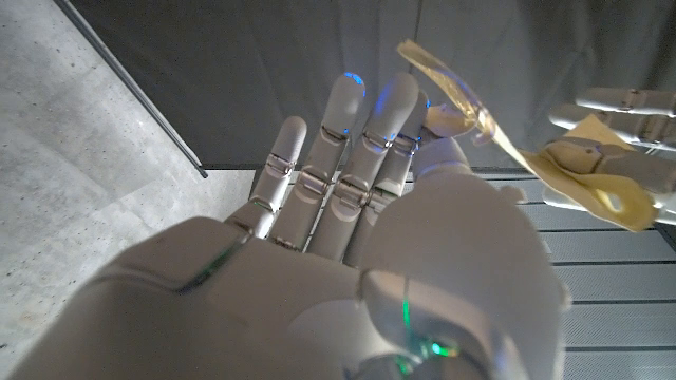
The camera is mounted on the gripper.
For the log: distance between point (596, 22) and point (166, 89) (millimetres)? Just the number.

1060

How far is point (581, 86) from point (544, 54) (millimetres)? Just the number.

158

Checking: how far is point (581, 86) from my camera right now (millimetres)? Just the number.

606

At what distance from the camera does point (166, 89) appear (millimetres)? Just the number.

668

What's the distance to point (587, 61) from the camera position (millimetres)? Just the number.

561

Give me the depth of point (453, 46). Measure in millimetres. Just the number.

544

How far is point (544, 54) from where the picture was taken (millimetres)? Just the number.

552

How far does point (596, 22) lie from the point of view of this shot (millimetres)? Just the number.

504

